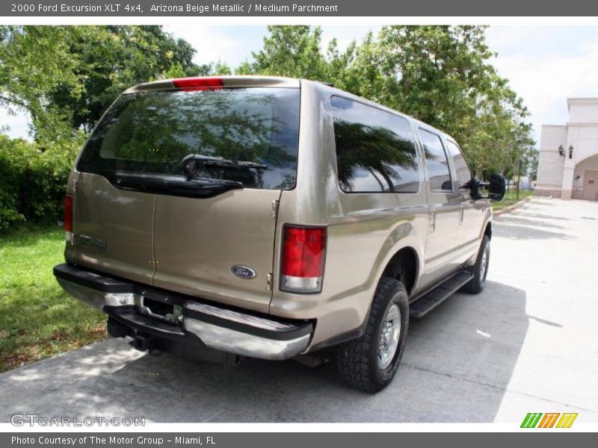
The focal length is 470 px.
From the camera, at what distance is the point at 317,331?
107 inches

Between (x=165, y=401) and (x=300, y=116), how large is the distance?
2.09m

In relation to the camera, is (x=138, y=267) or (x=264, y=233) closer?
(x=264, y=233)

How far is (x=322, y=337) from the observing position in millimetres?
2789

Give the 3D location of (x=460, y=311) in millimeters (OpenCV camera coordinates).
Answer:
(1966, 1067, 5715)

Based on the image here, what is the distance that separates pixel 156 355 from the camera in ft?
10.2

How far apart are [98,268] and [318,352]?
5.36 feet

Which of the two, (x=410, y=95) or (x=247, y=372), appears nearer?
(x=247, y=372)

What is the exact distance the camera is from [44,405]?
305cm

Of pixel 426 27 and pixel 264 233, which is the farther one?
pixel 426 27

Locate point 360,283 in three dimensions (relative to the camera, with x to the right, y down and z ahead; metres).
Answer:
(0.39, 0.38, 2.99)

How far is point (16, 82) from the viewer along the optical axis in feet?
22.7

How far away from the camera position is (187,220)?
282cm

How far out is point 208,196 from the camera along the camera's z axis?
274cm

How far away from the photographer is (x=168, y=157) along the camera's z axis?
302 centimetres

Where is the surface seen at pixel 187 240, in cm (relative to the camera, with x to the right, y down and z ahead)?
(-67, 10, 284)

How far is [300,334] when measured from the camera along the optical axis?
2.59m

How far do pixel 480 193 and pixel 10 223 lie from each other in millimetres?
8324

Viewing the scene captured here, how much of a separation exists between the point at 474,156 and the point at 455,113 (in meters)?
10.2

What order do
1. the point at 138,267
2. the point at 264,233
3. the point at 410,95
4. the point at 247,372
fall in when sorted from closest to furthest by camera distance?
1. the point at 264,233
2. the point at 138,267
3. the point at 247,372
4. the point at 410,95

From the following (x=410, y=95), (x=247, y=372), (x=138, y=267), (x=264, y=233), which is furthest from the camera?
(x=410, y=95)

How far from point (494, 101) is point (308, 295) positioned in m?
20.8

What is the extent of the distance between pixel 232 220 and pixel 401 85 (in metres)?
12.7
